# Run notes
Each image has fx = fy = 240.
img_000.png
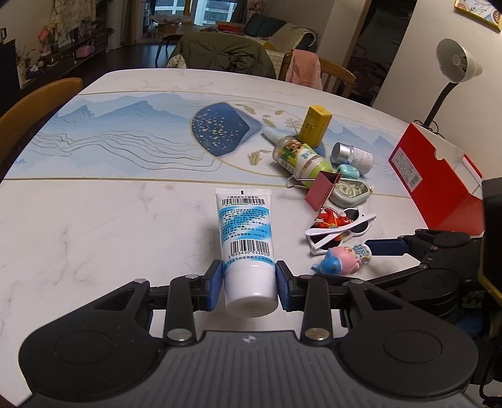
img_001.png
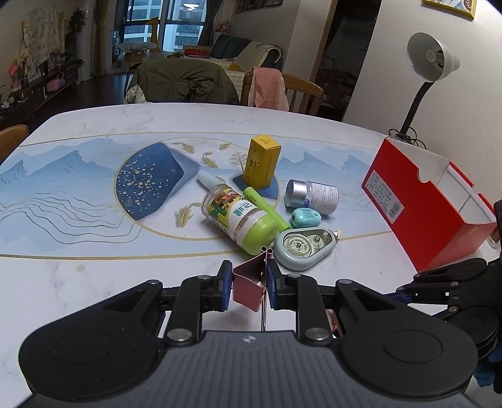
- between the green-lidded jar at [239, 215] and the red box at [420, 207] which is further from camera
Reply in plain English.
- It's the red box.
